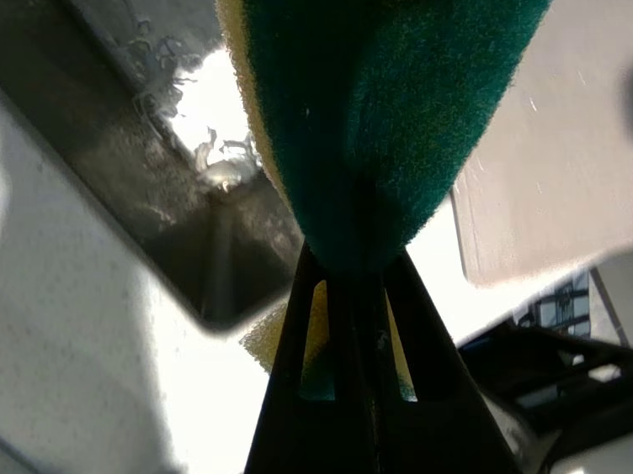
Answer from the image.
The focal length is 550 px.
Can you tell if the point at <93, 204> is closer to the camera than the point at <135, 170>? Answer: yes
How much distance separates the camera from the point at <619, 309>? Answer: 122.7 centimetres
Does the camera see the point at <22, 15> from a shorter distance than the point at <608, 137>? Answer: no
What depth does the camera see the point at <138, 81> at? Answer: 48.2 centimetres
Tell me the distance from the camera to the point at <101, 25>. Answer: 46.4 centimetres
